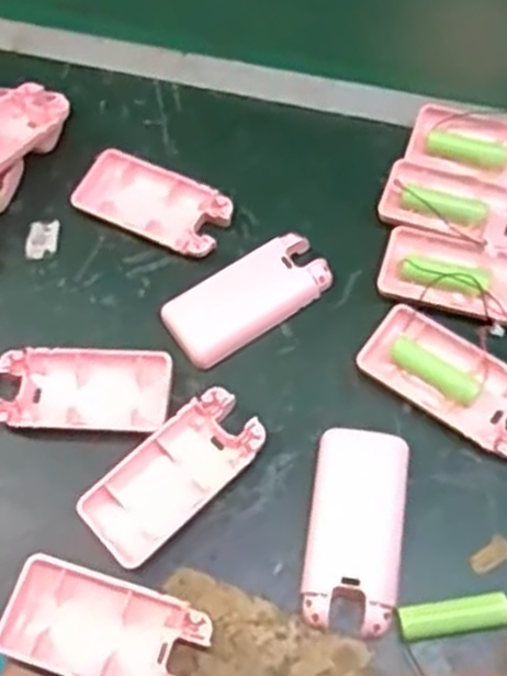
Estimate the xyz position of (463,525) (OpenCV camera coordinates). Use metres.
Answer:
(0.103, 0.091, 0.417)

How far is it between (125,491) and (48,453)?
0.166 ft

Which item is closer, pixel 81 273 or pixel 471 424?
pixel 471 424

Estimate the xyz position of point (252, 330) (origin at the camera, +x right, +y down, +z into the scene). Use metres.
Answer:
(0.000, -0.004, 0.464)

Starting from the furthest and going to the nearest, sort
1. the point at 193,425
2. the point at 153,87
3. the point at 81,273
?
the point at 153,87 → the point at 81,273 → the point at 193,425

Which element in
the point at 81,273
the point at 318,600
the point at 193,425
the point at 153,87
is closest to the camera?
the point at 318,600

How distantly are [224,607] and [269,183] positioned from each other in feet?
0.81

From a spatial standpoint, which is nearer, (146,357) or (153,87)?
(146,357)

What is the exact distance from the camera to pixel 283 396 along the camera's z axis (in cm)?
45.5

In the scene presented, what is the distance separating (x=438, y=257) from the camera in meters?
0.47

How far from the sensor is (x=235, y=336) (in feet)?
1.51

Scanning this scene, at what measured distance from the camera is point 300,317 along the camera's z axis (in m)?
0.47

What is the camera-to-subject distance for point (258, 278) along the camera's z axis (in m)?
0.47

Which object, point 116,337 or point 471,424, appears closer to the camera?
point 471,424

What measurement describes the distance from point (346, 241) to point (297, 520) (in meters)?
0.16

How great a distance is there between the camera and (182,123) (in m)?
0.55

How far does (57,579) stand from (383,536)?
15.7 centimetres

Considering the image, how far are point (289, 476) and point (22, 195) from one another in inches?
9.77

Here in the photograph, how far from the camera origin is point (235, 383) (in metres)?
0.46

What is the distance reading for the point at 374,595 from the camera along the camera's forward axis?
1.285 feet

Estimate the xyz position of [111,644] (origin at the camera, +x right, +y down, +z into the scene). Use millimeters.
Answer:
(-66, 142, 398)

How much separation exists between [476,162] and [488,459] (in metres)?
0.19

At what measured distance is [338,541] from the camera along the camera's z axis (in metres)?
0.40
